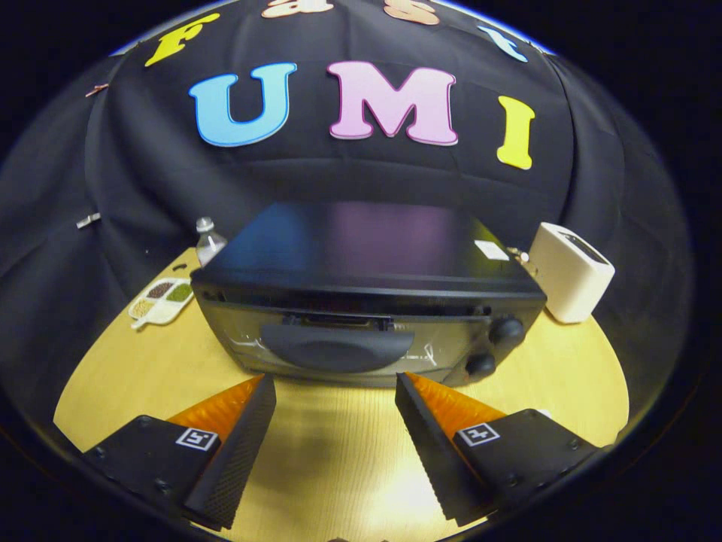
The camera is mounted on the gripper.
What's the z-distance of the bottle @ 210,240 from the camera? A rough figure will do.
Looks like 35 centimetres.

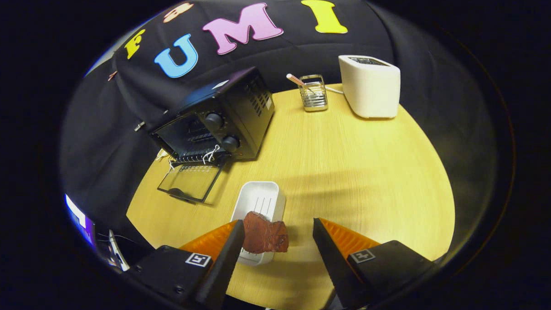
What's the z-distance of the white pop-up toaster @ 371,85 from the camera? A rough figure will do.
Looks like 23 centimetres.

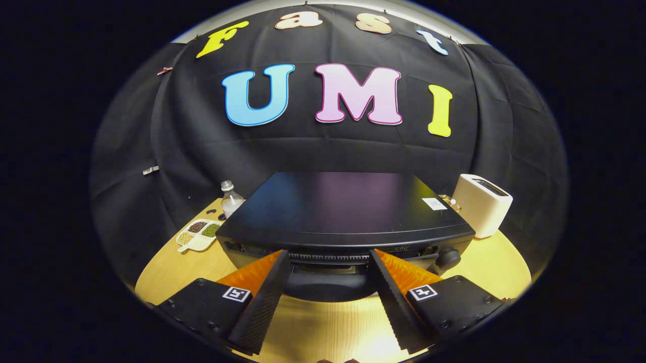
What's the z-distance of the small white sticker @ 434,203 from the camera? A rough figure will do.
Looks like 21 centimetres.

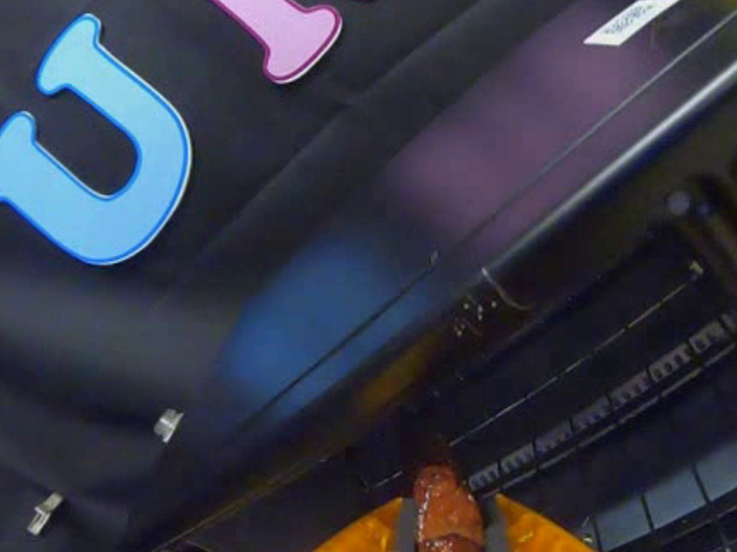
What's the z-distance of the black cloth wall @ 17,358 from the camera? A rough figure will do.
Looks like 77 centimetres.

